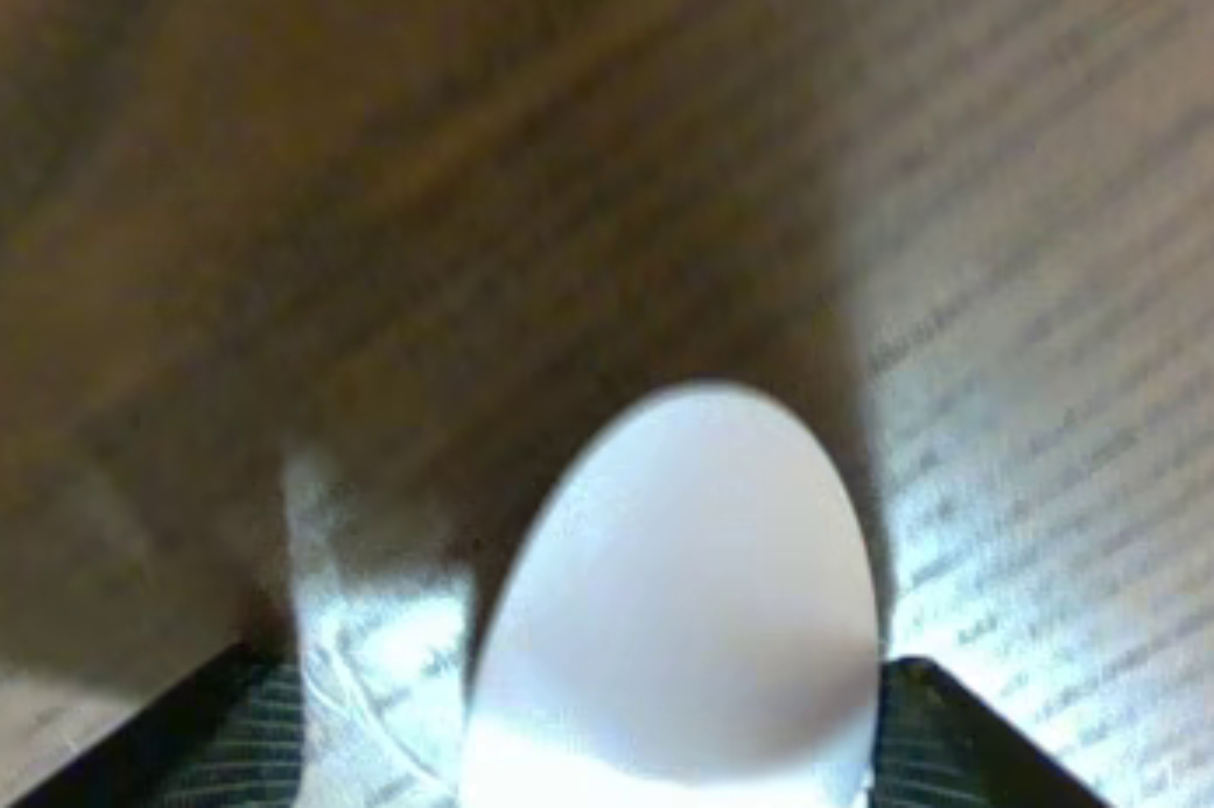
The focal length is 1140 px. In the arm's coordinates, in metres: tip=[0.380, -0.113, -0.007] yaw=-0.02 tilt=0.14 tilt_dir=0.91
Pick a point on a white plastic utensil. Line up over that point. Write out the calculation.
White plastic utensil: pixel (669, 729)
Spot straight below the gripper: (575, 740)
Offset right in the image ≈ 0.008 m
Offset up in the image ≈ 0.002 m
Image right, in the arm's axes = (cos(yaw), sin(yaw)) = (cos(-0.02), sin(-0.02)) = (1.000, -0.020)
Image up, in the arm's axes = (-sin(yaw), cos(yaw)) = (0.020, 1.000)
Move = offset right * image right + offset up * image up = 0.008 * (1.000, -0.020) + 0.002 * (0.020, 1.000) = (0.008, 0.002) m
Target = tip + move = (0.380, -0.113) + (0.008, 0.002) = (0.388, -0.111) m
Distance to move = sqrt(0.008^2 + 0.002^2) = 0.008 m
Lined up before moving (within 0.02 m)? 0.008 < 0.02, so yes
